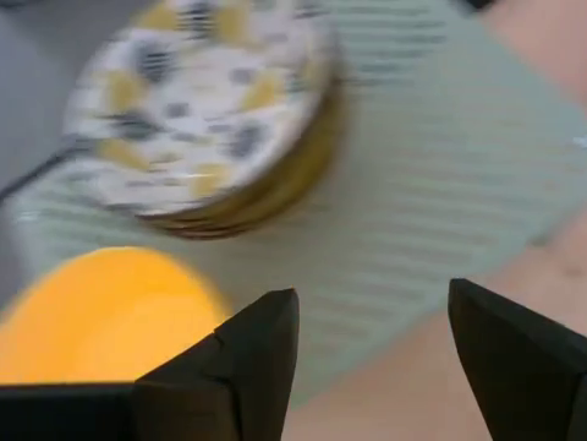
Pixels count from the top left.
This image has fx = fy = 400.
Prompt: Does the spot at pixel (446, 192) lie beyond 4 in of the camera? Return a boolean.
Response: True

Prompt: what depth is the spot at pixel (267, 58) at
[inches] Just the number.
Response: 7.9

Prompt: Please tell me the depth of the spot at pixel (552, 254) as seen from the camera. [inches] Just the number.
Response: 11.8

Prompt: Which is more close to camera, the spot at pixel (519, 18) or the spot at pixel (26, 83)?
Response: spot at pixel (519, 18)

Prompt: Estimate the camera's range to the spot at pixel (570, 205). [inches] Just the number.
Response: 7.2

